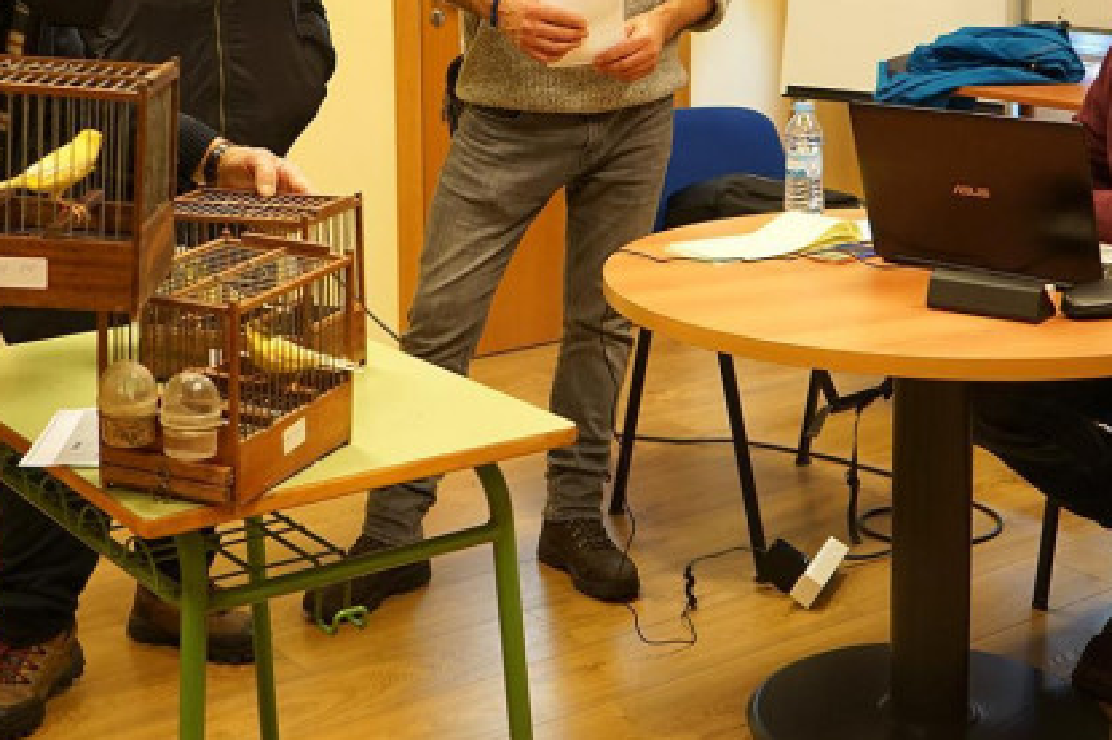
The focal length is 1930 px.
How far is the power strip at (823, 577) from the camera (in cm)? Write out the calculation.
Edges: (841, 539), (798, 608)
Actual span ≈ 14.7 cm
Span in the image = sqrt((841 - 798)^2 + (608 - 539)^2) = 81 px
Distance from the camera = focal length * actual span / span in the image = 1930 * 14.7 / 81 = 350.3 cm
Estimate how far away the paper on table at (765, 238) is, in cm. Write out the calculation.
Edges: (671, 257), (857, 221)
Actual span ≈ 29.8 cm
Span in the image = sqrt((857 - 671)^2 + (257 - 221)^2) = 189 px
Distance from the camera = focal length * actual span / span in the image = 1930 * 29.8 / 189 = 304.3 cm
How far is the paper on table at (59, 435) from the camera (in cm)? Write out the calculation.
Edges: (19, 460), (99, 460)
Actual span ≈ 8.2 cm
Span in the image = 99 - 19 = 80 px
Distance from the camera = focal length * actual span / span in the image = 1930 * 8.2 / 80 = 197.8 cm
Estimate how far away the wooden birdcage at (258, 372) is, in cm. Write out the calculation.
Edges: (228, 238), (228, 510)
Actual span ≈ 27.5 cm
Span in the image = 510 - 238 = 272 px
Distance from the camera = focal length * actual span / span in the image = 1930 * 27.5 / 272 = 195.1 cm
